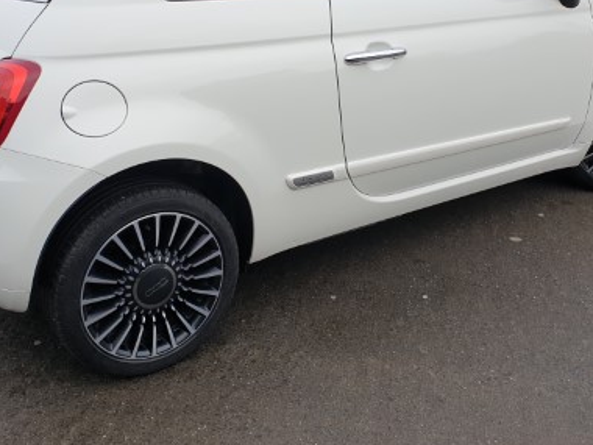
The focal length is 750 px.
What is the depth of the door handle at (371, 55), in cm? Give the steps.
Edges: (344, 61), (406, 50)
Physical size ≈ 19.0 cm
Size in pixels = sqrt((406 - 344)^2 + (61 - 50)^2) = 63 px
Depth = focal length * physical size / size in pixels = 750 * 19.0 / 63 = 226.2 cm
